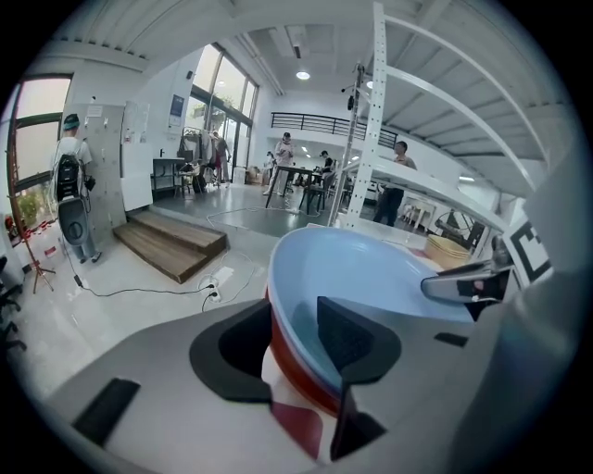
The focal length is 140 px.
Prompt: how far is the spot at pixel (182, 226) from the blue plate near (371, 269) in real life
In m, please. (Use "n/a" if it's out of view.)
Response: 1.9

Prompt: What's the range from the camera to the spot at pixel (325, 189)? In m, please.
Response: 2.6

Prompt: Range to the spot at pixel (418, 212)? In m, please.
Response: 3.1

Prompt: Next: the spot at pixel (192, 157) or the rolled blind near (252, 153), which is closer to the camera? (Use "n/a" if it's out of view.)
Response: n/a

